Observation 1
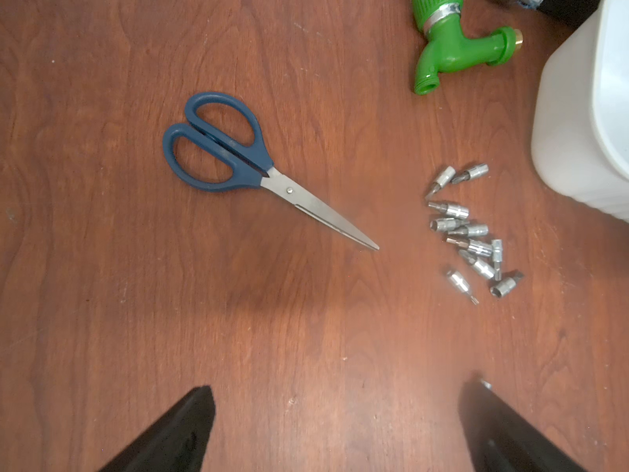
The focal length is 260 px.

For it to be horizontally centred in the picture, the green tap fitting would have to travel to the left.
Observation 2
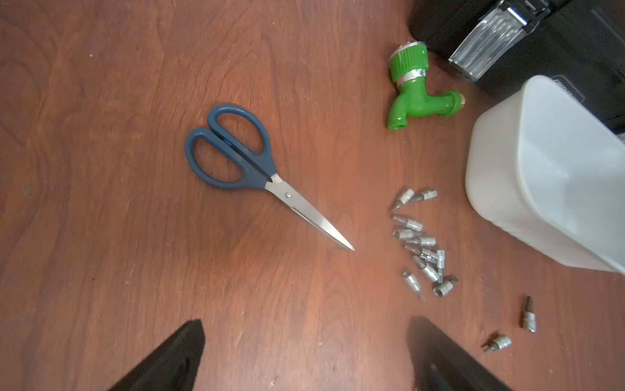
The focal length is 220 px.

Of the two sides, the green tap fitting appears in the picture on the right.
